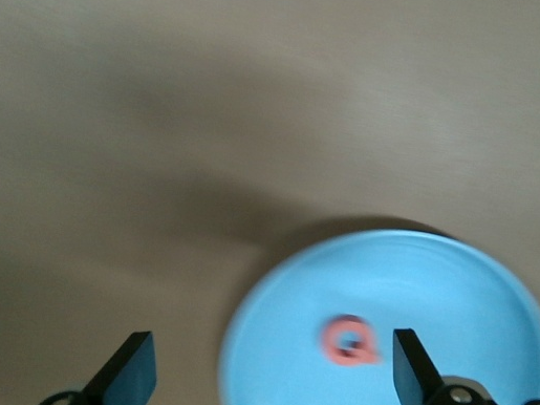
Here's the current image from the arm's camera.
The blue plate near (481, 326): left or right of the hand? right
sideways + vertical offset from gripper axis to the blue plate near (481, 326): right by 12.6 cm / down by 3.9 cm
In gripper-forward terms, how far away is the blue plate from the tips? 8.7 cm
